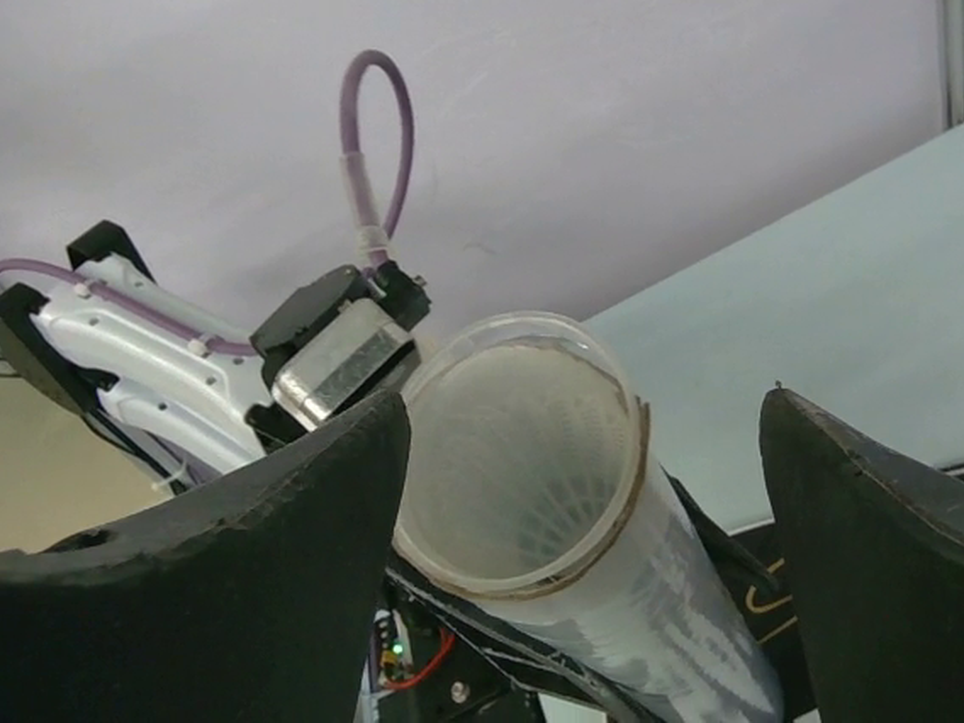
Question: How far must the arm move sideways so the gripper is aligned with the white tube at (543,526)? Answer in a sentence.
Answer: I need to move sideways to line up with the white tube at (543,526), and the move is 0.008 metres to the left.

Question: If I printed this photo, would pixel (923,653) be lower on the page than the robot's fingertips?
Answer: Yes.

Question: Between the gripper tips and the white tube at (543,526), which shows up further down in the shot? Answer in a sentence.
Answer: In the shot, the white tube at (543,526) appears further down.

